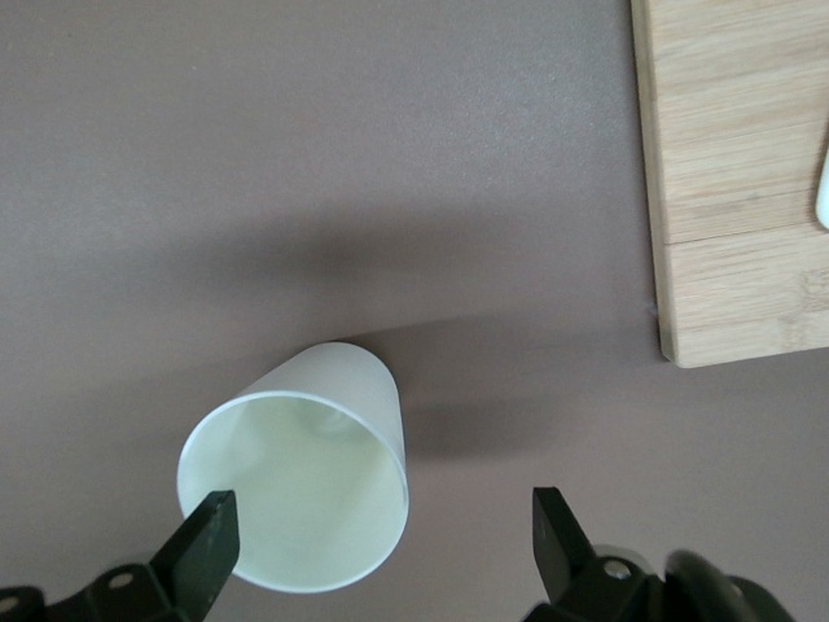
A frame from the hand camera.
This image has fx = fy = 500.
How much approach distance remains between the fingertips and the white cup at (306, 446) (millimeters)?
Answer:
66 mm
Along the approach axis only, how far from the fingertips to the wooden cutting board at (732, 71) (millimeters)?
Answer:
37 mm
Shift the hand to face the wooden cutting board at (732, 71): how much over and up or down (millimeters)?
Answer:
right by 129 mm, up by 146 mm
